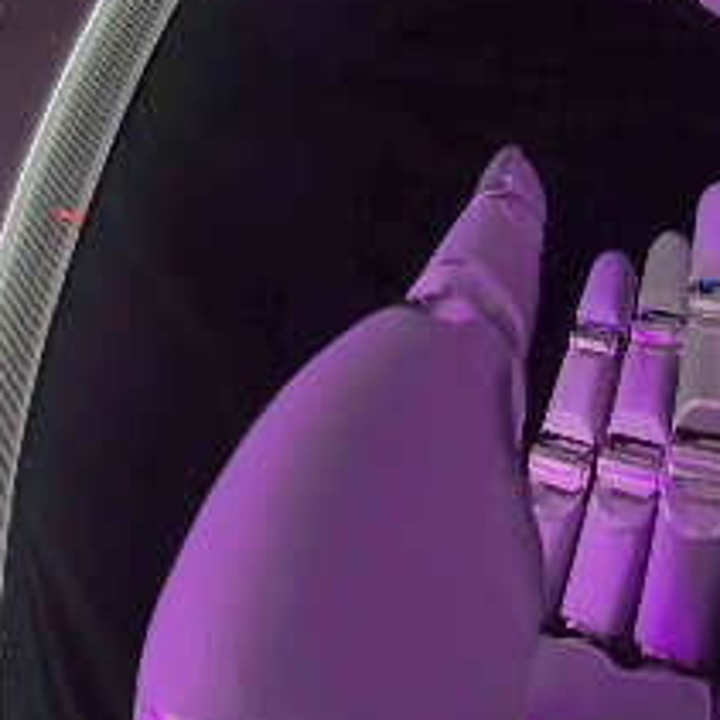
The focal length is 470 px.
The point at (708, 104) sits 46 cm from the camera.
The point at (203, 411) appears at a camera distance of 75 cm.
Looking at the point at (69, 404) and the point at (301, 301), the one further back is the point at (69, 404).
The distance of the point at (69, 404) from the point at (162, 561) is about 43 cm.
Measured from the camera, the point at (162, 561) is 73 cm away.
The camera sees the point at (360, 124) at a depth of 72 cm.
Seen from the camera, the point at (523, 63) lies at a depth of 60 cm.
